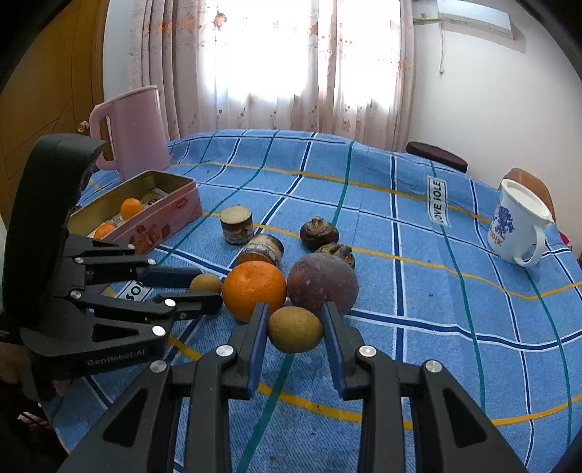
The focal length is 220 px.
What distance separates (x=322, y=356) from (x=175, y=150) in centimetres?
57.8

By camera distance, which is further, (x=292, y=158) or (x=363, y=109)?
(x=363, y=109)

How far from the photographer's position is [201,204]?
0.29 meters

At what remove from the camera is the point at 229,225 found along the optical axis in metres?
0.21

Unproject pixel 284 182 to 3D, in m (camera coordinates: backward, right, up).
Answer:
(-0.344, -0.014, 0.108)

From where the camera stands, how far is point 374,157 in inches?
13.06

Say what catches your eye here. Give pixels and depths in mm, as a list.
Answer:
- large bright orange (254,286): 143 mm

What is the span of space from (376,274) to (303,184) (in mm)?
199

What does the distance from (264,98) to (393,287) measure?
1281 mm

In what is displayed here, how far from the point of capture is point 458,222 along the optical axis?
275 millimetres

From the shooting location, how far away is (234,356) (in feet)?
0.24

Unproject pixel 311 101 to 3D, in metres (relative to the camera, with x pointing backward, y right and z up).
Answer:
(-1.167, 0.115, 0.931)

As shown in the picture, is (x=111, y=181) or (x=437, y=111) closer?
(x=111, y=181)

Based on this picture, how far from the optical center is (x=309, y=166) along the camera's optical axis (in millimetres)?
363

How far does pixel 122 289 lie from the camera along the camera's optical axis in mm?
170

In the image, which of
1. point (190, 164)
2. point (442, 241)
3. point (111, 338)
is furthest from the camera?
point (190, 164)

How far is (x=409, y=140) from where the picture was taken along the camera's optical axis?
1997 millimetres

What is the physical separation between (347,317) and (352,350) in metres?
0.09
